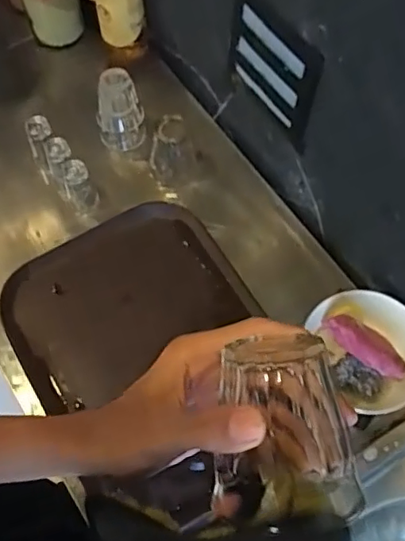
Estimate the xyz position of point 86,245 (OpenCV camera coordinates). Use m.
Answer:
(-0.164, -0.031, 0.790)

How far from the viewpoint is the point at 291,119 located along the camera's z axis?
71.5 centimetres

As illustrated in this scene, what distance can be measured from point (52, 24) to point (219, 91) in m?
0.298

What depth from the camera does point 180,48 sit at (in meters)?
0.906

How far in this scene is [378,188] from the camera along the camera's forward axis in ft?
2.064

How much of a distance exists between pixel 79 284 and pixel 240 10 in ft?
1.286

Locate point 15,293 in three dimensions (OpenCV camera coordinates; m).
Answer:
(-0.256, 0.034, 0.752)

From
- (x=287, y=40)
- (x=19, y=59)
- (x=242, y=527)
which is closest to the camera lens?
(x=242, y=527)

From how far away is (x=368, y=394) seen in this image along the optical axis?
2.181 feet

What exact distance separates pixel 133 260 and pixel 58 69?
0.386 metres

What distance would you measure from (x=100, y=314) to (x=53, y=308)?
6.4 cm

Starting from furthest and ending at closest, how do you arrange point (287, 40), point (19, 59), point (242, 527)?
point (19, 59) > point (287, 40) > point (242, 527)

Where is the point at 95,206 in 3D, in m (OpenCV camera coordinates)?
(-0.164, -0.093, 0.858)

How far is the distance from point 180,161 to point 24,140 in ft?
0.814

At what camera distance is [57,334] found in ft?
2.478

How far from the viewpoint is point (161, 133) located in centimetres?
79.9

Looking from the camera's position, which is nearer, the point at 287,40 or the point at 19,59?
the point at 287,40

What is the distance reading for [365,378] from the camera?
67.2cm

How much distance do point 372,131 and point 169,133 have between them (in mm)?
326

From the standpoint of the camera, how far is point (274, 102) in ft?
2.395

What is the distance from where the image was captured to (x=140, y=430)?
0.921 ft
